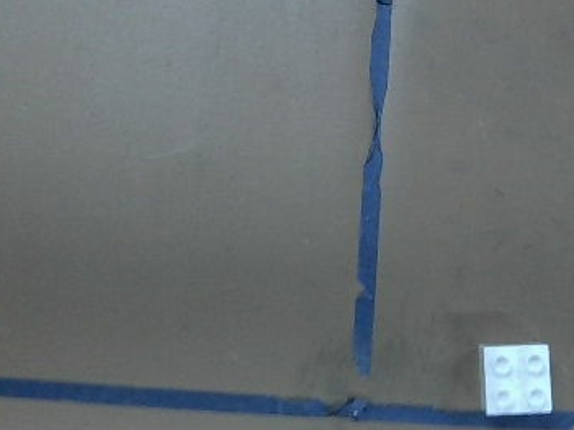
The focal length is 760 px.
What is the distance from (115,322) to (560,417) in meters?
0.23

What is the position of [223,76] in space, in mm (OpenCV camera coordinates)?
(-33, -73, 407)

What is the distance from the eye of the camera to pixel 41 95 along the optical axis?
41.9 cm

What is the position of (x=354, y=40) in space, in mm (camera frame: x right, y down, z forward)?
(35, -92, 400)

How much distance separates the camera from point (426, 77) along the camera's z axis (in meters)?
0.39

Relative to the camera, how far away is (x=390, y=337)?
0.38 meters

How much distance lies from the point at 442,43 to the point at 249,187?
12.6 centimetres

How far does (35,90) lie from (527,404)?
29.9cm

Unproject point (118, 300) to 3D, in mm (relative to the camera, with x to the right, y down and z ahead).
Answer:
(-86, 44, 403)

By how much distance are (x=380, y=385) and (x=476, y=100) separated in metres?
0.15

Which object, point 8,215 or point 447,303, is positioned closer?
point 447,303

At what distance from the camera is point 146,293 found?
1.317 ft

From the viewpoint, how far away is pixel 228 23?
40.9 cm

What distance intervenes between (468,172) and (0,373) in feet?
0.86

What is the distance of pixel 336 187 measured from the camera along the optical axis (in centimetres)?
39.4

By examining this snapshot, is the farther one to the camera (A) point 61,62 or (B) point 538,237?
(A) point 61,62

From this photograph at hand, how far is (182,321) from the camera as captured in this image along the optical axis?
0.40 meters

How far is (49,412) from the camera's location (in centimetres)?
40.2

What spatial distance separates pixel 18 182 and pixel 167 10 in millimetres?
119

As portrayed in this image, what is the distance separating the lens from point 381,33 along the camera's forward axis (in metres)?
0.40

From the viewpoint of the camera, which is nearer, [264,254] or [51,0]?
[264,254]
